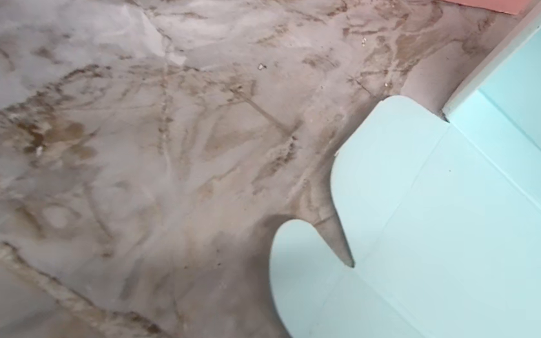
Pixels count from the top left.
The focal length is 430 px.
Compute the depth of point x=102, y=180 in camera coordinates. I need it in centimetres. The distance from the camera to point x=102, y=180 is 18.4 centimetres.
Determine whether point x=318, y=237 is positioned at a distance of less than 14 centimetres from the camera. No
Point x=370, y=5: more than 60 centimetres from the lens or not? No
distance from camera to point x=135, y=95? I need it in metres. The z-distance from the camera to point x=135, y=95 is 0.200 metres.
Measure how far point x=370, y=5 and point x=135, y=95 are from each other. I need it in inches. distance from point x=370, y=5 to point x=135, y=95 is roughly 5.5 inches
